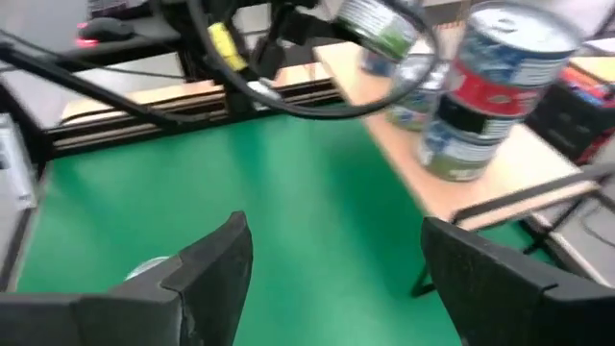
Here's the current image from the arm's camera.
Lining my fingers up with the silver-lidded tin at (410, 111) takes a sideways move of 11.0 cm to the right.
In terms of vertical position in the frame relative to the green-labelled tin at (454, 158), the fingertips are further down.
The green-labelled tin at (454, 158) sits 32.1 cm from the camera.
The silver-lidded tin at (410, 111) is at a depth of 38.1 cm.
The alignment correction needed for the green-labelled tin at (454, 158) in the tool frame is 13.6 cm to the right and 4.1 cm down.
